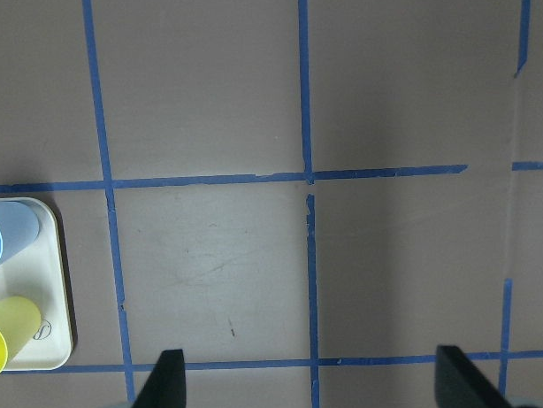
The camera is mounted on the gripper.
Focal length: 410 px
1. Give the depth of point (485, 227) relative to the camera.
490 mm
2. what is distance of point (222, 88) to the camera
472 mm
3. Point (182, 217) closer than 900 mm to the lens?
yes
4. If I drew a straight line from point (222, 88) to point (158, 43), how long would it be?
86 mm
